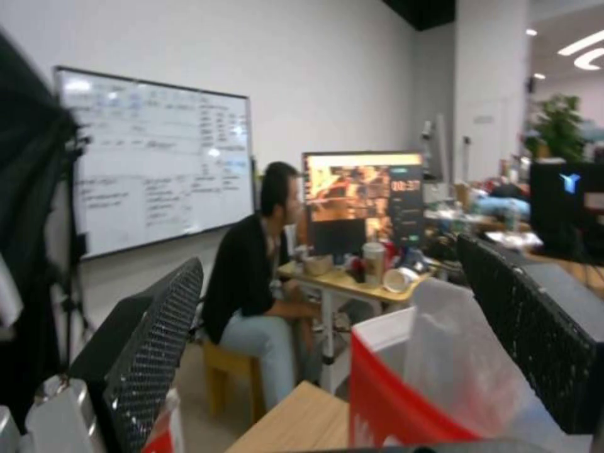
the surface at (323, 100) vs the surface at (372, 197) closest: surface at (372, 197)
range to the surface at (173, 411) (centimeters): 143
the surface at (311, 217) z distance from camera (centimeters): 138
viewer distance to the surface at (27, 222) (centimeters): 79
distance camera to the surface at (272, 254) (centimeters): 170
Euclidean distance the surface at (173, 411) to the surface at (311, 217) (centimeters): 95
